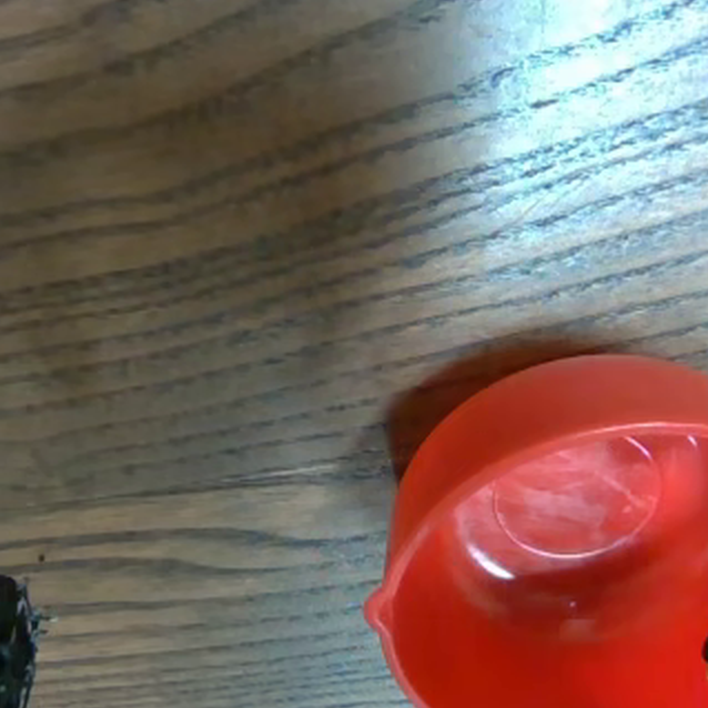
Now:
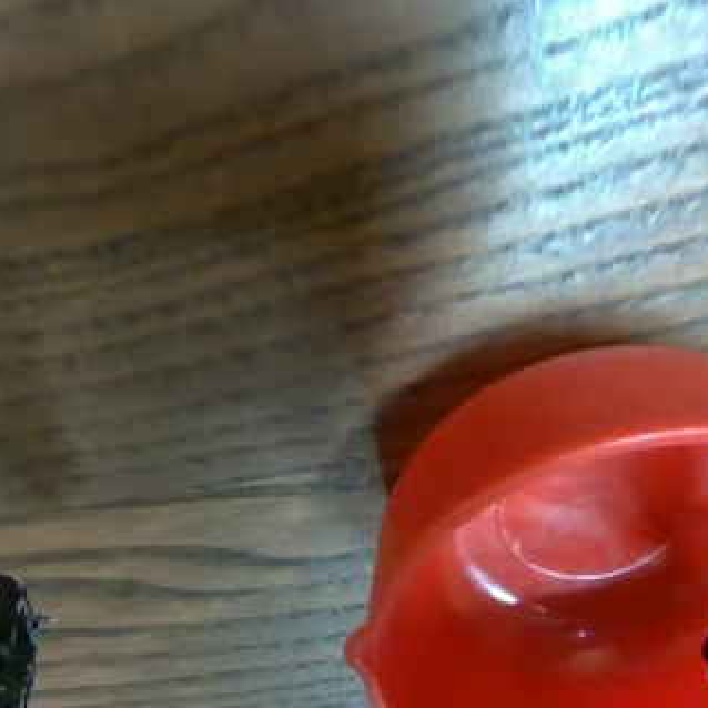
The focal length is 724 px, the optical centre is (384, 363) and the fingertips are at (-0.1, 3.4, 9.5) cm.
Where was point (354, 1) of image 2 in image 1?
[371, 61]
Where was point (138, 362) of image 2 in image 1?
[184, 367]
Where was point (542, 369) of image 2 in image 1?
[531, 374]
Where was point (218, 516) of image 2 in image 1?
[249, 502]
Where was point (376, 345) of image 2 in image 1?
[387, 352]
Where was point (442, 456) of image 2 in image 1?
[445, 447]
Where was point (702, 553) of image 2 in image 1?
[669, 535]
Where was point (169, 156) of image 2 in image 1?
[214, 191]
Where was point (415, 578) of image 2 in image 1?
[422, 555]
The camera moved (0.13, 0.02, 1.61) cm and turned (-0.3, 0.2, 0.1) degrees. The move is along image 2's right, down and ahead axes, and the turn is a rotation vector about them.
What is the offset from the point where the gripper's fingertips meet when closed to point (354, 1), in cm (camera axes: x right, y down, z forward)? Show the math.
In image 1: (371, 61)
Lens distortion: small
Without the rotation = (371, 61) rotated by (0.3, -0.2, -0.1) degrees = (368, 57)
Disparity in y = 57 - 1 = 56 px
Pixels from centre = 57 - 363 = -306 px
Depth = (focal length * move down - pixels from centre * move ahead) / disparity = (724 * 0.02 - (-306) * 1.61) / 56 = (14.48 - (-492.66)) / 56 = 507.14 / 56 = 9.1 cm
Right of the camera = (x - centre x) * depth / focal length = (354 - 384) * 9.1 / 724 = -0.4 cm
Down from the camera = (y - centre y) * depth / focal length = (1 - 363) * 9.1 / 724 = -4.5 cm
Offset = (right, down, depth) - fingertips = (-0.4, -4.5, 9.1) - (-0.1, 3.4, 9.5) = (-0.3, -7.9, -0.4) cm
Between the fingers? no
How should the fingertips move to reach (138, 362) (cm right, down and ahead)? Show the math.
In image 1: (184, 367)
Lens distortion: small
Without the rotation = (184, 367) rotated by (0.3, -0.2, -0.1) degrees = (181, 364)
Disparity in x = 181 - 138 = 43 px
Pixels from centre = 181 - 384 = -203 px
Depth = (focal length * move right - pixels from centre * move ahead) / disparity = (724 * 0.13 - (-203) * 1.61) / 43 = (94.12 - (-326.83)) / 43 = 420.95 / 43 = 9.8 cm
Right of the camera = (x - centre x) * depth / focal length = (138 - 384) * 9.8 / 724 = -3.3 cm
Down from the camera = (y - centre y) * depth / focal length = (362 - 363) * 9.8 / 724 = 0.0 cm
Offset = (right, down, depth) - fingertips = (-3.3, 0.0, 9.8) - (-0.1, 3.4, 9.5) = (-3.2, -3.4, 0.3) cm
Between the fingers? no
